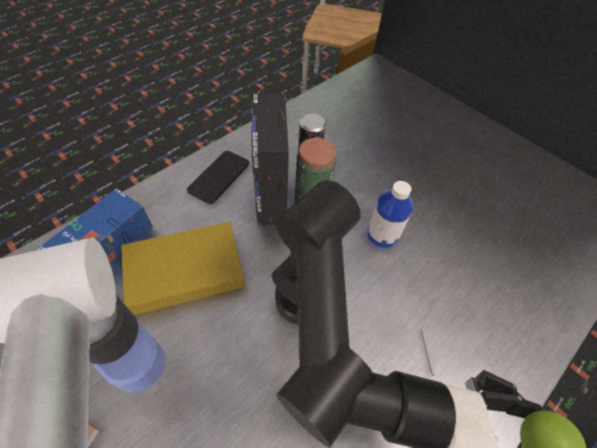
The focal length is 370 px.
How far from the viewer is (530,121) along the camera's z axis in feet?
2.961

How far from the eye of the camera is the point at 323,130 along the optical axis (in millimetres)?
731

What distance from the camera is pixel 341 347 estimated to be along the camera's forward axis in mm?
373

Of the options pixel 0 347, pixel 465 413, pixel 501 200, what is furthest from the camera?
pixel 501 200

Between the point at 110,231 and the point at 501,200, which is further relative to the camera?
the point at 501,200

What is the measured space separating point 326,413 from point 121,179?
1992mm

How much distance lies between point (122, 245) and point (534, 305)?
752 millimetres

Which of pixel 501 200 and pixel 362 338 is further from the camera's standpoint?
pixel 501 200

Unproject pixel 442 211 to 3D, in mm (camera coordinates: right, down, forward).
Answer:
(306, -27, 790)

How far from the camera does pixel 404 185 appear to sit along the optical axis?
63.6 centimetres

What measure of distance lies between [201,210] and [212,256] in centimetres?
14.0

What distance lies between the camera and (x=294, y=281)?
0.528m

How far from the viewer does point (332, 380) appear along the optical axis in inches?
13.92

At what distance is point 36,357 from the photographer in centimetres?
24.6

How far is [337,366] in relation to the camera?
1.184 ft

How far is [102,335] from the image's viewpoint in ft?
1.158

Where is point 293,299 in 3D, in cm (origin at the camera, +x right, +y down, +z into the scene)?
(-0.8, 11.4, 56.8)

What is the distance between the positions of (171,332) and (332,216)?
373mm

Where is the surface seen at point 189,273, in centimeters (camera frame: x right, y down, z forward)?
(-18.7, 8.6, 64.1)

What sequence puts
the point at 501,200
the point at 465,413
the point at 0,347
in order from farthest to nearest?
the point at 501,200 → the point at 0,347 → the point at 465,413

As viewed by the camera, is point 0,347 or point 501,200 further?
point 501,200

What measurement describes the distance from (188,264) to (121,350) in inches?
10.74

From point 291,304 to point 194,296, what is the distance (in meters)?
0.170
